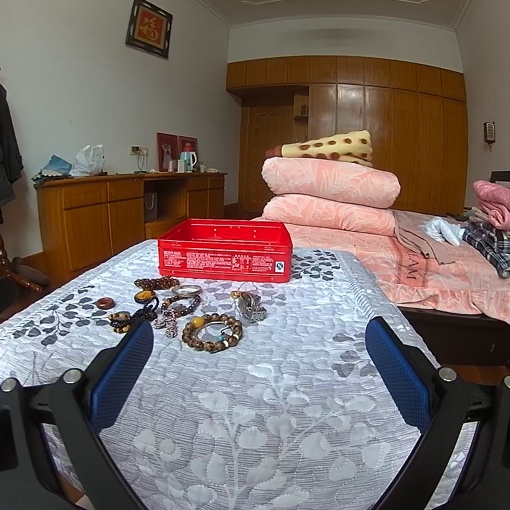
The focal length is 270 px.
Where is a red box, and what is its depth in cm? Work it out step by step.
Pixel: (200, 248)
Endpoints: (158, 247), (291, 252)
Apparent size = √((291 - 158)² + (252 - 247)²) = 133 px
True size ≈ 23.7 cm
Depth = focal length × true size / apparent size = 270 × 23.7 / 133 = 48.1 cm
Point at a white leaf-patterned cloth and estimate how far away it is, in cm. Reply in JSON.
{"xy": [291, 417], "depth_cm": 18.2}
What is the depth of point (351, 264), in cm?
56.6
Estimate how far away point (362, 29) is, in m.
2.724
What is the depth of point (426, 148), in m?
2.875
